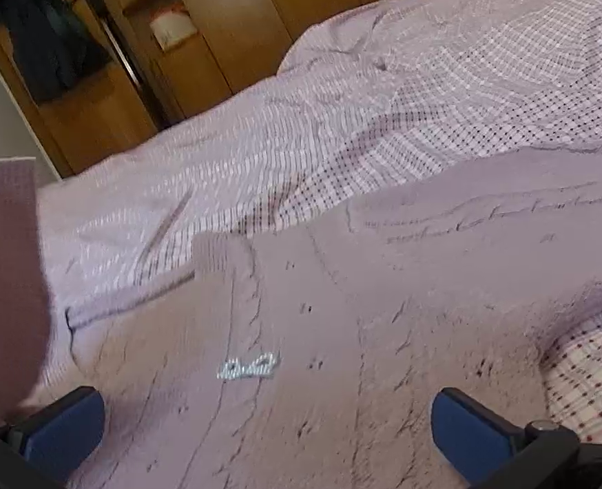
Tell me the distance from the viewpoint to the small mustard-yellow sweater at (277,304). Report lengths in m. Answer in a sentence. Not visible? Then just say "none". none
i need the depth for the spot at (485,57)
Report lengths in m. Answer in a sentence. The spot at (485,57) sits about 0.6 m away.
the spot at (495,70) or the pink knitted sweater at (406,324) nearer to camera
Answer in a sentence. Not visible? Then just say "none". It looks like the pink knitted sweater at (406,324) is nearer.
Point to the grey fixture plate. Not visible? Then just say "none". none
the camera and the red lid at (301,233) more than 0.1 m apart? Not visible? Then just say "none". none
